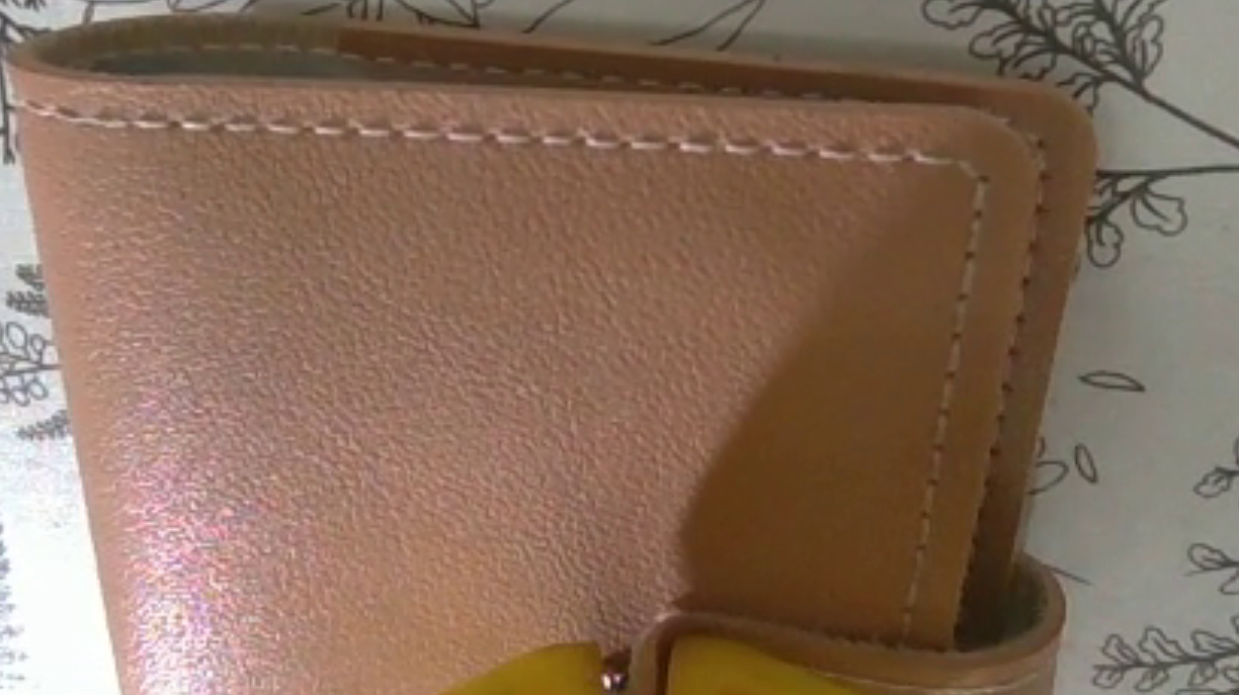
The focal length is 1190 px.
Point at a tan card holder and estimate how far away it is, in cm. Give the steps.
Position in the image: (481, 350)
Edge pixels: (74, 423), (1052, 354)
Apparent size = √((1052 - 74)² + (423 - 354)²) = 980 px
True size ≈ 7.5 cm
Depth = focal length × true size / apparent size = 1190 × 7.5 / 980 = 9.1 cm
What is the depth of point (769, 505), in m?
0.087
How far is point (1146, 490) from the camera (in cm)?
10.0
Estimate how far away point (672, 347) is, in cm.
8.3
